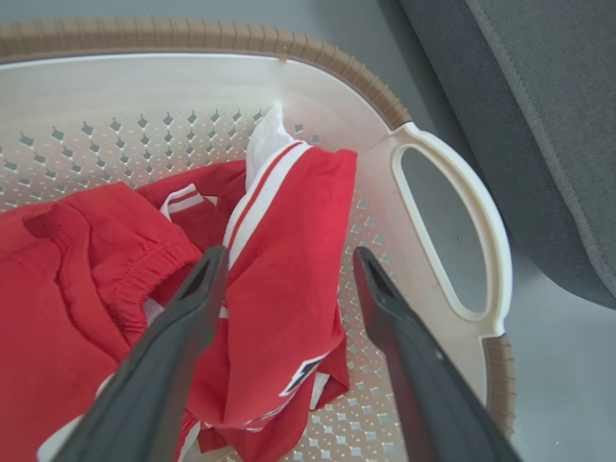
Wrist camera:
**Question:** the depth at the surface at 530,78?
**Answer:** 27.2 cm

**Question:** Can you tell how far the surface at 444,334 is from the camera?
**Answer:** 17.2 cm

**Question:** I want to know how far the surface at 489,314 is from the camera.
**Answer:** 15.3 cm

**Question:** What depth does the camera see the surface at 550,332 at?
**Answer:** 45.8 cm

